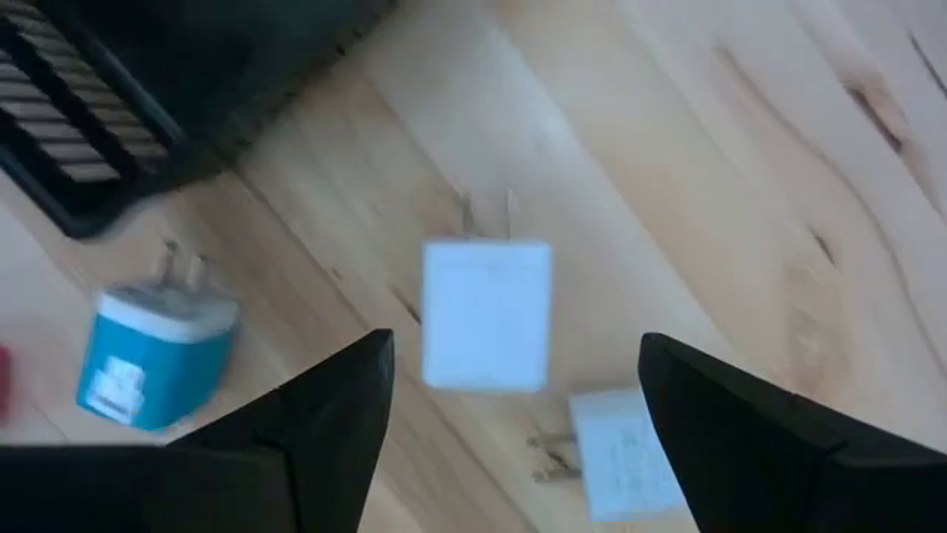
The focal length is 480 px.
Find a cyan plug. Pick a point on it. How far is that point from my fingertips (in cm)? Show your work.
Where the fingertips would meet: pixel (520, 350), depth ≈ 10.9 cm
Cyan plug: pixel (148, 356), depth ≈ 14.0 cm
Ahead = object depth - fingertip depth = 14.0 - 10.9 = 3.1 cm
Right of the fingertips ≈ -10.6 cm
Down from the fingertips ≈ 0.7 cm
Total distance = √(ahead² + right² + down²) = √(3.1² + (-10.6)² + 0.7²) = 11.1 cm
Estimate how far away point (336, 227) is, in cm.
16.5
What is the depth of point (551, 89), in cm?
15.6
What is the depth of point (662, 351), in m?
0.095
